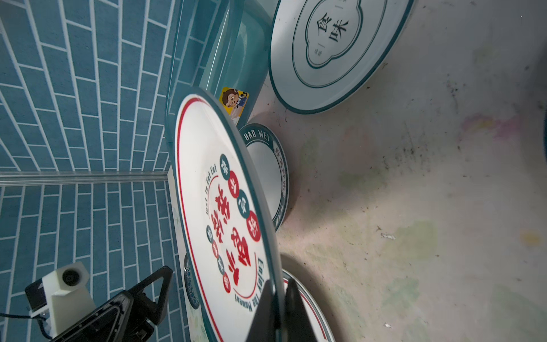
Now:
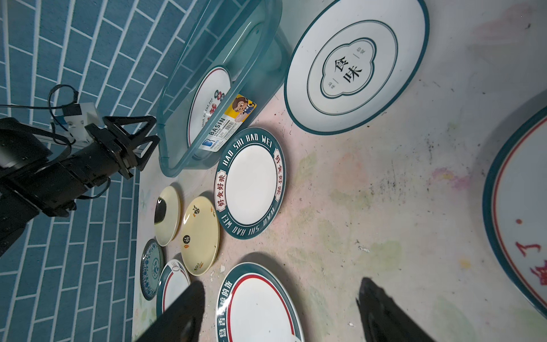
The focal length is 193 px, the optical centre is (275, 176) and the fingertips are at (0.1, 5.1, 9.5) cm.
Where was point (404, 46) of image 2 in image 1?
out of view
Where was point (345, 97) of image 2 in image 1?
[335, 60]
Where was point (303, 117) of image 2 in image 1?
[295, 98]
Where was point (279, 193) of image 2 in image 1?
[285, 188]
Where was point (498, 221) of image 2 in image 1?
out of view
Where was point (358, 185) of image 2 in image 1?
[369, 162]
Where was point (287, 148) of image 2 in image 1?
[285, 138]
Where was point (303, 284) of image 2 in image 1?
[328, 282]
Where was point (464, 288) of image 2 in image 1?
[534, 272]
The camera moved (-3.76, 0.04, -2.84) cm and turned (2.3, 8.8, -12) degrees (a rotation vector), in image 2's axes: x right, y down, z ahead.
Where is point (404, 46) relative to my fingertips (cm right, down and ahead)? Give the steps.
In image 1: out of view, so can't triangulate
Depth ≈ 21.8 cm
Right of the camera ≈ 14.7 cm
Down from the camera ≈ -13.8 cm
From the fingertips = (right, down, depth) − fingertips = (14.7, -13.8, 21.8) − (0.1, 5.1, 9.5) = (14.6, -18.9, 12.3) cm
If I closed now, would that point be between the fingertips? no
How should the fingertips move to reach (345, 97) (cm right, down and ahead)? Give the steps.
In image 1: (335, 60)
Lens distortion: small, but non-square pixels can throw off triangulation
Depth ≈ 25.8 cm
Right of the camera ≈ 9.4 cm
Down from the camera ≈ -9.9 cm
From the fingertips = (right, down, depth) − fingertips = (9.4, -9.9, 25.8) − (0.1, 5.1, 9.5) = (9.3, -15.0, 16.3) cm
If I closed now, would that point be between the fingertips? no
